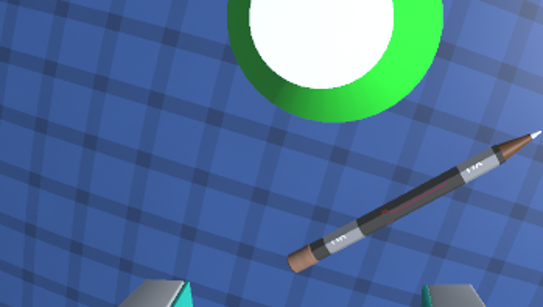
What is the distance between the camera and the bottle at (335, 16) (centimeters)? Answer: Roughly 11.3 cm.
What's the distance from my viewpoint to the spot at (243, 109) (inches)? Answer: Around 10.6 in.
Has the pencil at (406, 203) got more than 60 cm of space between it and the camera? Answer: No
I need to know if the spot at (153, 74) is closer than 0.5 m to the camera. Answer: Yes
